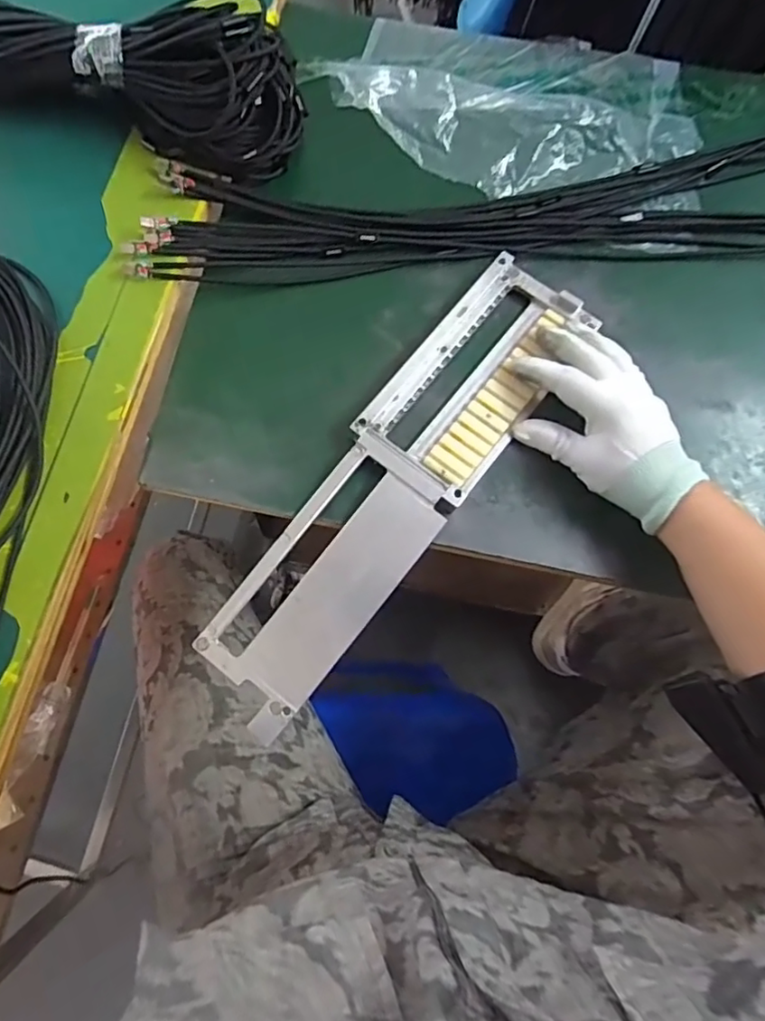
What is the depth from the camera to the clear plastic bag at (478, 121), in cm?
51.0
